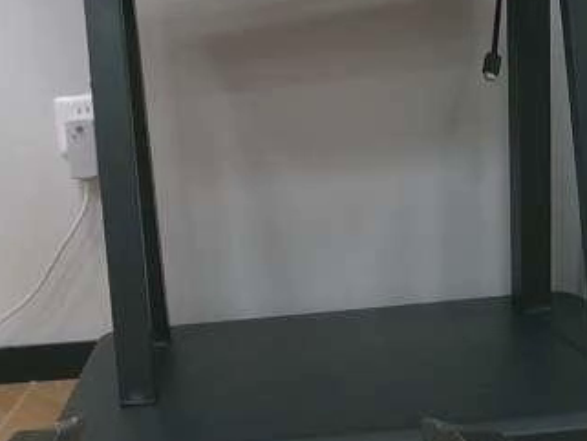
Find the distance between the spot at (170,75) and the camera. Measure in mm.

1049 mm

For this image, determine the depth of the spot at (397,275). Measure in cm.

111.4 cm

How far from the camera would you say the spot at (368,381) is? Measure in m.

0.803 m

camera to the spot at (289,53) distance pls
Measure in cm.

105.6 cm

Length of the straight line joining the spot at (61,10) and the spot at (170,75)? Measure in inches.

7.2 in

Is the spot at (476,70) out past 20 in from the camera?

yes

